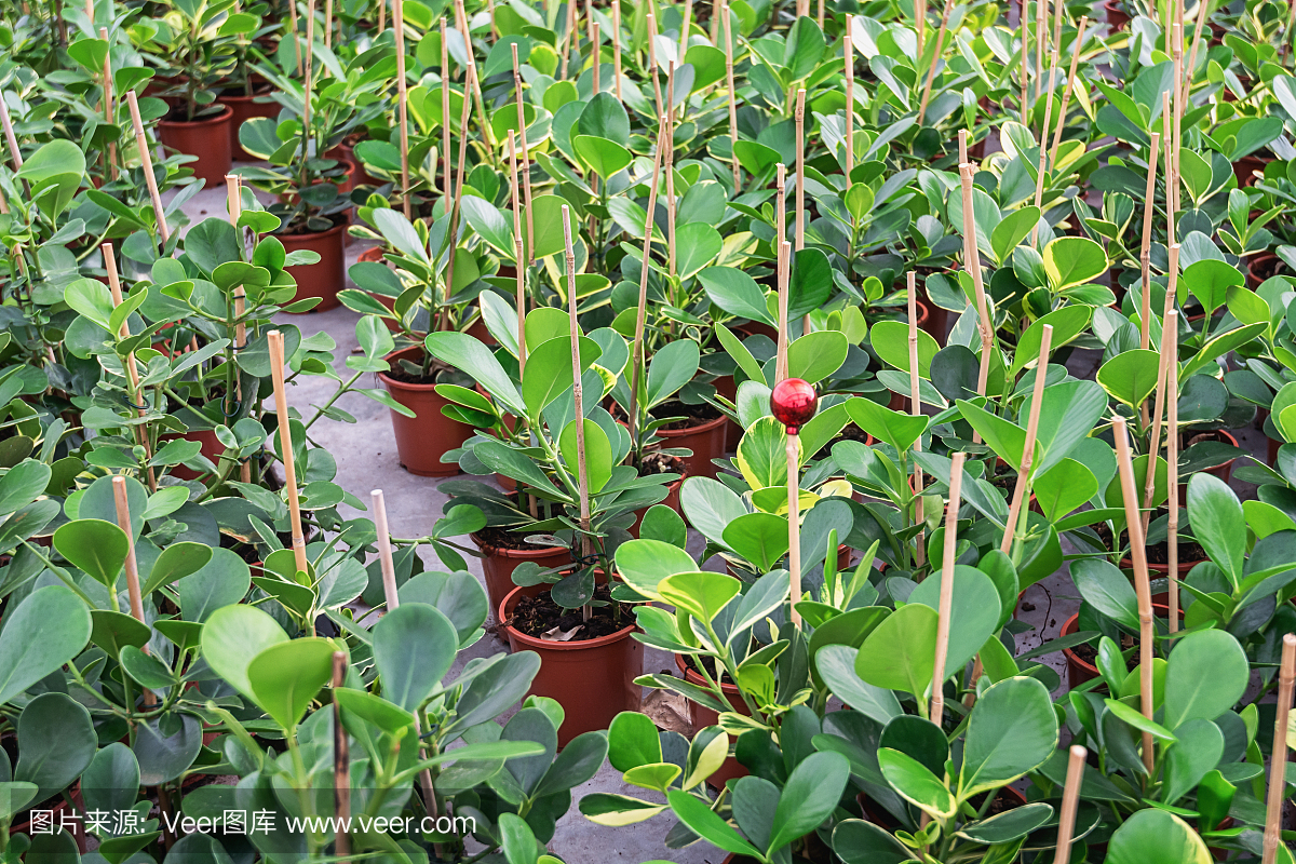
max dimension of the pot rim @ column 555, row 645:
0.17 metres
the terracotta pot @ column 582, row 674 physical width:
0.19 metres
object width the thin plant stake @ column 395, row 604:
0.01 metres
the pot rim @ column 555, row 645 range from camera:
2.04 metres
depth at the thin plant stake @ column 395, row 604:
1.57 metres
